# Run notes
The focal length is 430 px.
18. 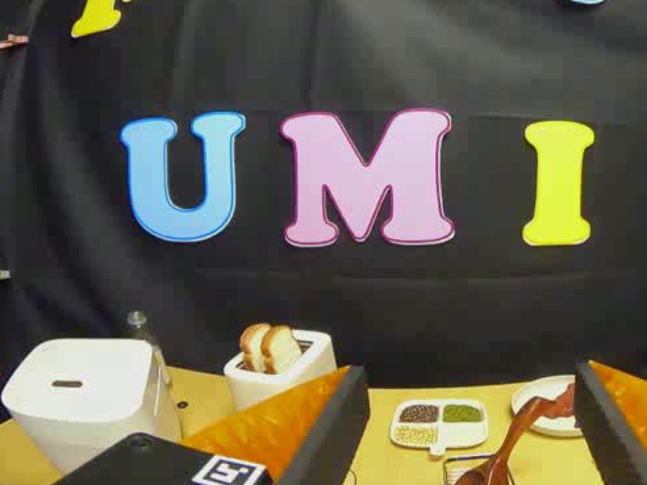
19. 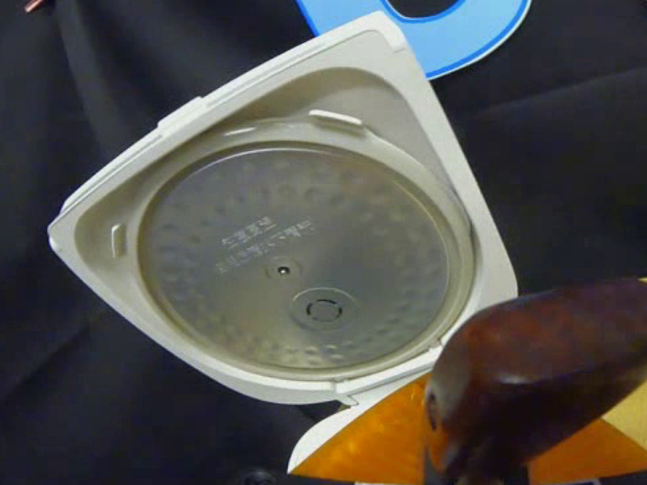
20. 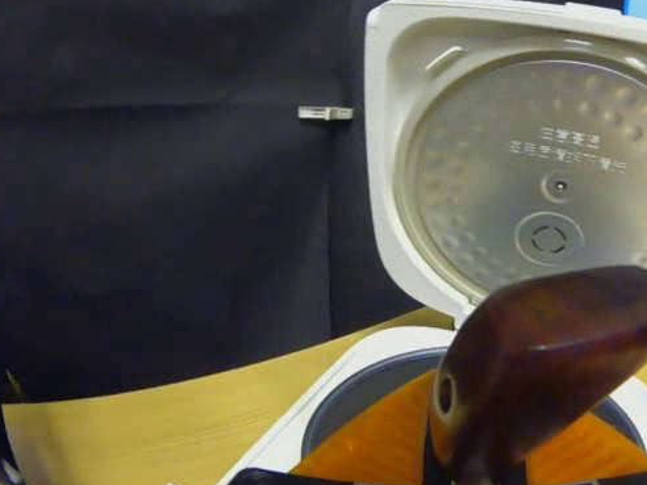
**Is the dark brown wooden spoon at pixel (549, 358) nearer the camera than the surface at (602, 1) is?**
Yes.

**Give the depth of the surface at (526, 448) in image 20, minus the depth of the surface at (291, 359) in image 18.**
-61.8 cm.

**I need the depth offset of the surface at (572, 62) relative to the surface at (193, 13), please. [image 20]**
-59.3 cm.

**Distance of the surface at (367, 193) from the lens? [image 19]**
21.5 cm.

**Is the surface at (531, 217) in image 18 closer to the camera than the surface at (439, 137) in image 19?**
No.

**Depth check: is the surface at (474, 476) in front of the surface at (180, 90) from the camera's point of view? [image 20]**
Yes.

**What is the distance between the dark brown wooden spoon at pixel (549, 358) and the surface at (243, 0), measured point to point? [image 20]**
99.4 cm.

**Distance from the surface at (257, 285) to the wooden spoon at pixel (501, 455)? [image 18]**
65.9 cm.

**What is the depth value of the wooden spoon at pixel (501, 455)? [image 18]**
41.2 cm.

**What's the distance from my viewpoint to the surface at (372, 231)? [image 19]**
23.1 cm.

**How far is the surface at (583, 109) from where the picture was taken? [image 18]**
81.0 cm.

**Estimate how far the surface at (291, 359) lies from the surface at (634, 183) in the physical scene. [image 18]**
89.4 cm.

